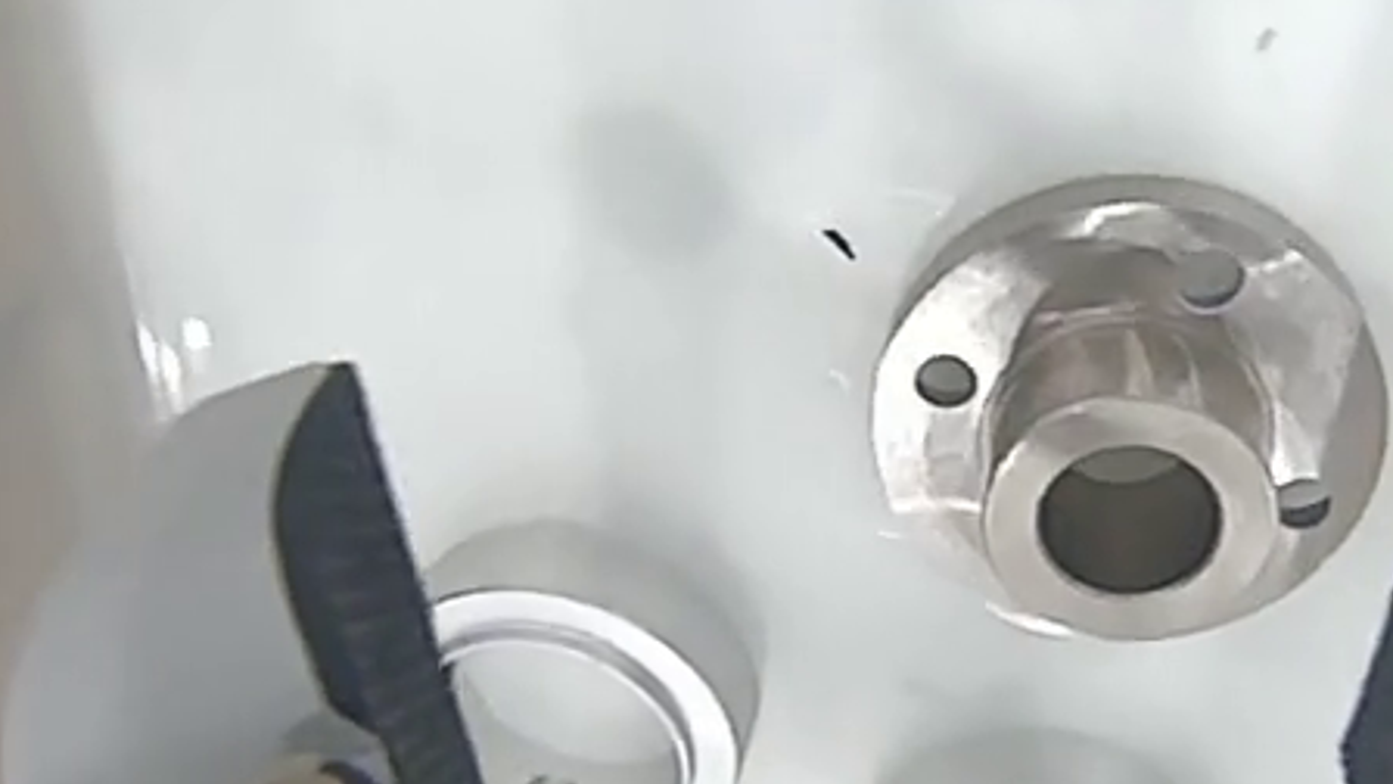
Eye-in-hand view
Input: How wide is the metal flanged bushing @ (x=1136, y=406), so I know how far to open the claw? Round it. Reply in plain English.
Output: The estimated width of the metal flanged bushing @ (x=1136, y=406) is 6 cm.
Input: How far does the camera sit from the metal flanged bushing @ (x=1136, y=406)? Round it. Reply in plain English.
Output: From where the picture was taken, the metal flanged bushing @ (x=1136, y=406) is about 15 cm away.
